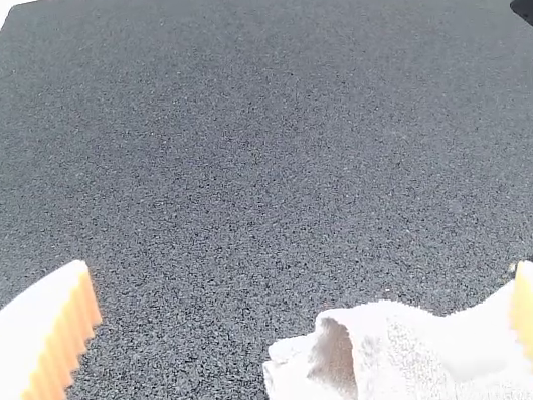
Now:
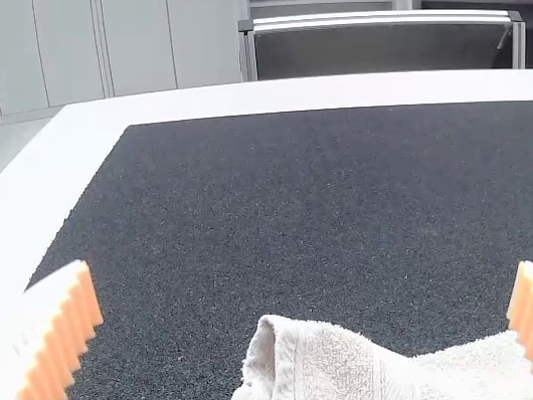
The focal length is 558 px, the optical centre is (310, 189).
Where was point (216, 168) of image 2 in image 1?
[125, 52]
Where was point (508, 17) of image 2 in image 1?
out of view
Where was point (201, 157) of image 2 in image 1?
[104, 38]
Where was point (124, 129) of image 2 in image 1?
[8, 10]
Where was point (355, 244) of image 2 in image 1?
[319, 151]
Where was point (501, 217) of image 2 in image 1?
[468, 117]
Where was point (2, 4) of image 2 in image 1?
out of view
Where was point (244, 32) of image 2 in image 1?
out of view
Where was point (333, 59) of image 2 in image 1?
out of view
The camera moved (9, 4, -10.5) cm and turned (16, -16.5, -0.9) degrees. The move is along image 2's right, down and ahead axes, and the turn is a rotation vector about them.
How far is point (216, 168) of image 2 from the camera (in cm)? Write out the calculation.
Match in image 1: (125, 52)
Lens distortion: too large to triangulate
Estimated depth ≈ 69.3 cm
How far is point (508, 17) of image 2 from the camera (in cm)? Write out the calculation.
Match in image 1: out of view, so can't triangulate
Estimated depth ≈ 143.8 cm
